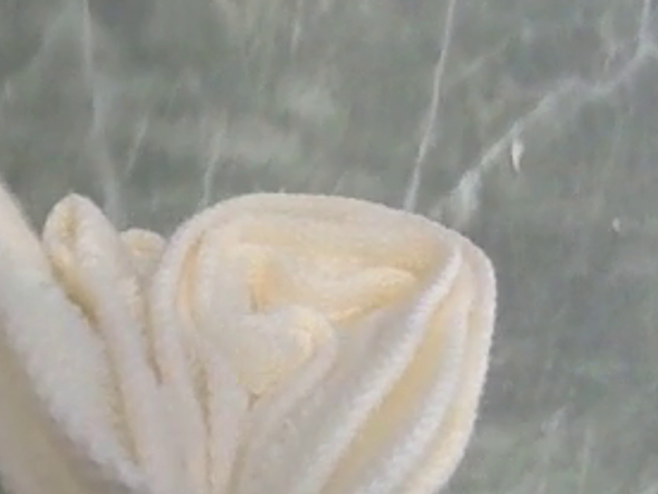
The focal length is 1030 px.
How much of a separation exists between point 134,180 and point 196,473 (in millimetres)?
174

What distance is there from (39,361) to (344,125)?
0.740 feet

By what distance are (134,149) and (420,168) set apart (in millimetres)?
110

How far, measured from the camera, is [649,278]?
1.456ft

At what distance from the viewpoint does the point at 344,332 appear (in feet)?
0.302

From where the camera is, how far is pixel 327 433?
0.083m

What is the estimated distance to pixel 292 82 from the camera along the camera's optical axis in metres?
0.285

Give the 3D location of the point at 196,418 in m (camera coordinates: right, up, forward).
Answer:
(-0.011, -0.014, 0.083)

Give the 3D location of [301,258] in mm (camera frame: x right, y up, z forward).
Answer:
(-3, -1, 98)

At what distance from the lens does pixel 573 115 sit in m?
0.393

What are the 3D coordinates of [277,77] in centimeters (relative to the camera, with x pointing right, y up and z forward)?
(-1.4, 4.5, 28.1)

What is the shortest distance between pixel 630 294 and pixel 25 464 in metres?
0.383

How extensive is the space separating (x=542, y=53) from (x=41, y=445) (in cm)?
32.3

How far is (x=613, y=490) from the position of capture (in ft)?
1.402

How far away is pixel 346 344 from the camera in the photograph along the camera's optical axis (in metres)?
0.091

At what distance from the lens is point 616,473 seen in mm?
429

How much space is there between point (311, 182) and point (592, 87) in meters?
0.159

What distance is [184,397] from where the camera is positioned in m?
0.084
